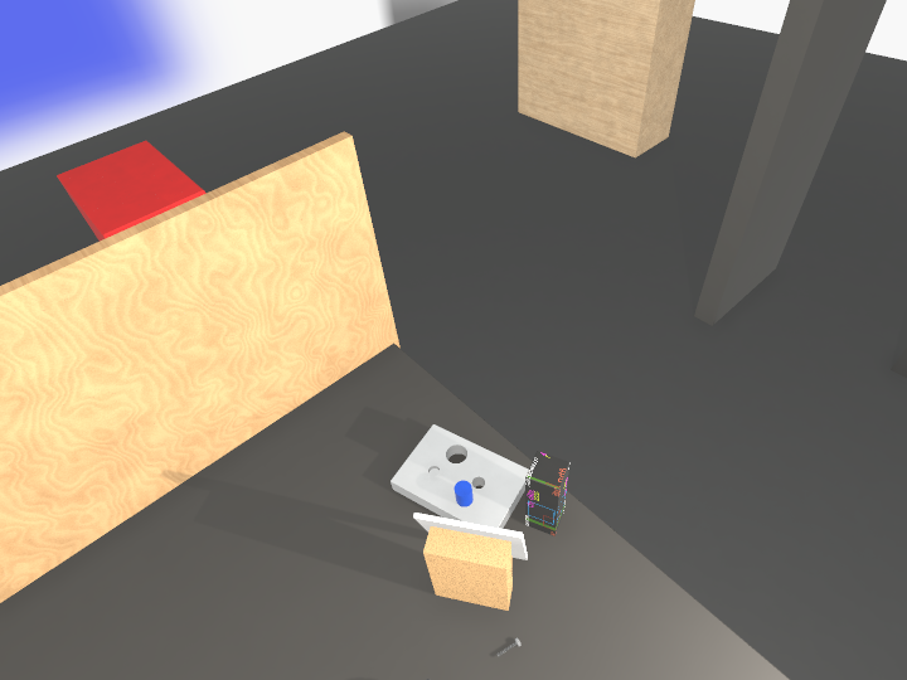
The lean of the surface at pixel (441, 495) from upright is 90°.
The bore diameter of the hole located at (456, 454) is 3.3 cm.
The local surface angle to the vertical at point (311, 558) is 90°.
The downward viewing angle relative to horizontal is 46°.
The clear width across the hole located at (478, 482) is 1.9 cm.
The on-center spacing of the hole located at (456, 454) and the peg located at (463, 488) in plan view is 7.6 cm.
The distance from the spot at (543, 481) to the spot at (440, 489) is 18.5 cm.
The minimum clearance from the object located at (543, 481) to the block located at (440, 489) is 2.0 cm.
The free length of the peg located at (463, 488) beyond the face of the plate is 3.1 cm.
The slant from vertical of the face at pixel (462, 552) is 89°.
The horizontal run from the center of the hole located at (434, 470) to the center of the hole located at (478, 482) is 7.0 cm.
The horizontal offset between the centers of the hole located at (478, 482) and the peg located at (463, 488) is 3.3 cm.
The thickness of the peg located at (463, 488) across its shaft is 2.5 cm.
